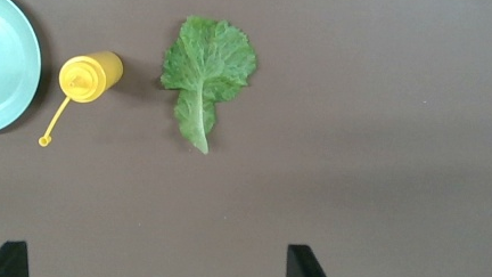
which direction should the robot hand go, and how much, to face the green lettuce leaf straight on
38 millimeters to the right and 51 millimeters up
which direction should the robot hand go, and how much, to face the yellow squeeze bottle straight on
88 millimeters to the left and 46 millimeters up
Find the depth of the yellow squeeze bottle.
roughly 437 millimeters
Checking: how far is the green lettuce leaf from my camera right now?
roughly 568 millimeters
